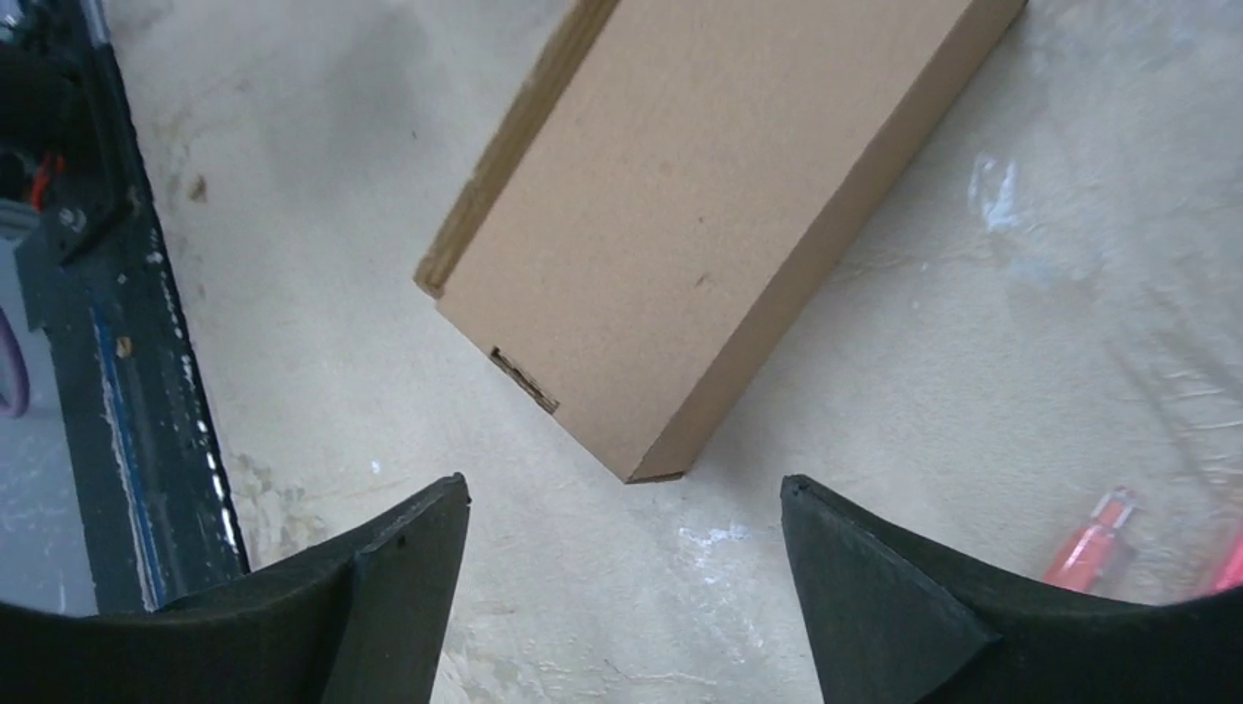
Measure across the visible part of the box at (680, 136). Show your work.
Actual size ≈ 11.2 cm
Endpoints: (550, 42), (841, 253)
Size in the image = √((841 − 550)² + (253 − 42)²) = 359 px
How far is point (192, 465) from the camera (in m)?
0.33
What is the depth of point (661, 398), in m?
0.17
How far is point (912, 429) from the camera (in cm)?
19.4
